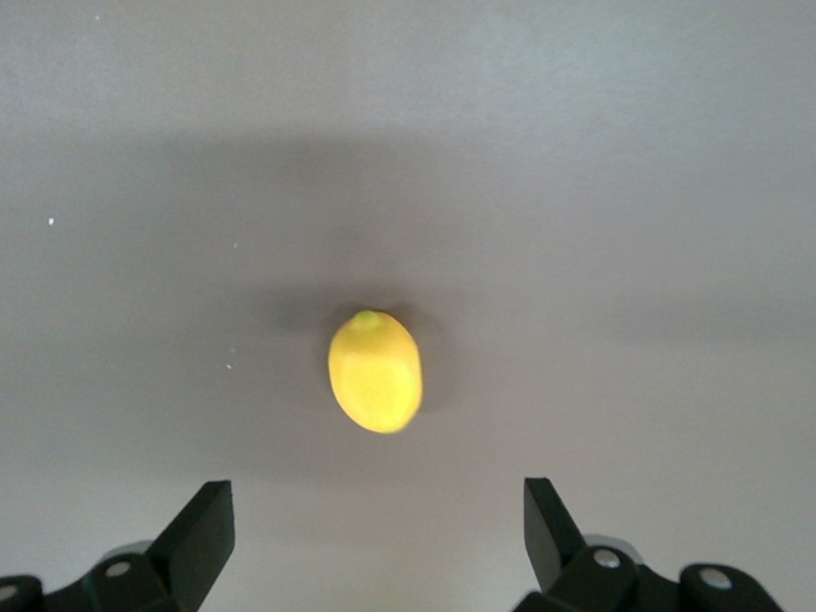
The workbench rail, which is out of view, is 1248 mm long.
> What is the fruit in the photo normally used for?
It is normally used to add sour flavour to food and drinks.
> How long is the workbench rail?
The workbench rail is 1248 mm long.
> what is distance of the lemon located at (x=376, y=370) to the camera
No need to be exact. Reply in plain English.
Roughly 318 mm.
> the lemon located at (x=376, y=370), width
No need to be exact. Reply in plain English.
About 63 mm.
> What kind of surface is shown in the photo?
It is a plain, smooth grey surface with a few tiny white specks.
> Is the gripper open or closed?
It is open.
